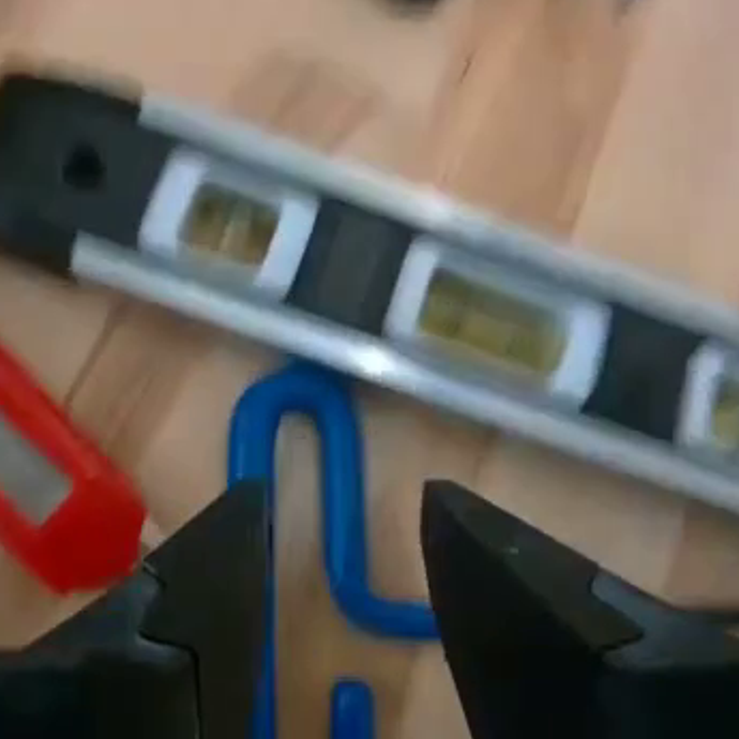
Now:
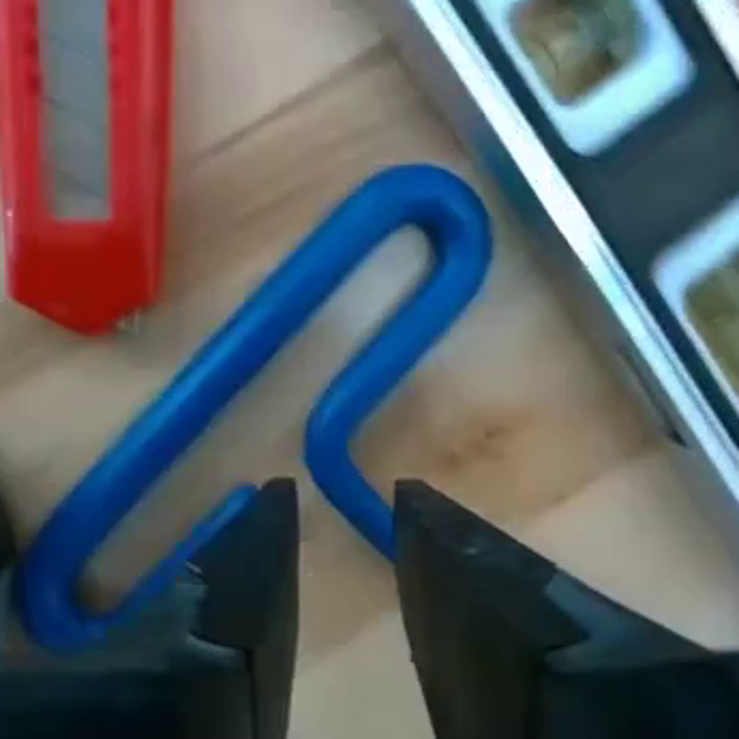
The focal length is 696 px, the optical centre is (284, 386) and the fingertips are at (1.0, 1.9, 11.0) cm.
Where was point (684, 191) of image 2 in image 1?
[370, 264]
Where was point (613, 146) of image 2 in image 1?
[299, 268]
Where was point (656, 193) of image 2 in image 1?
[354, 275]
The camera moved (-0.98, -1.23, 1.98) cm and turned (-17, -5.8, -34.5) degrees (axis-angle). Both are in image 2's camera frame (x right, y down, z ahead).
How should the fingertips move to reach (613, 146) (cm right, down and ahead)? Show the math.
In image 1: (299, 268)
Lens distortion: small
Without the rotation = (299, 268) rotated by (17, 5.8, 34.5) degrees = (507, 104)
Disparity in x = 507 - 613 = -106 px
Pixels from centre = 507 - 284 = 223 px
Depth = (focal length · move right - pixels from centre · move ahead) / disparity = (696 · (-0.98) - 223 · 1.98) / (-106) = (-682.08 - 441.54) / (-106) = -1123.62 / (-106) = 10.6 cm
Right of the camera = (x - centre x) · depth / focal length = (613 - 284) · 10.6 / 696 = 5.0 cm
Down from the camera = (y - centre y) · depth / focal length = (146 - 386) · 10.6 / 696 = -3.7 cm
From the fingertips = (right, down, depth) - fingertips = (5.0, -3.7, 10.6) - (1.0, 1.9, 11.0) = (4.0, -5.6, -0.4) cm
Between the fingers? no
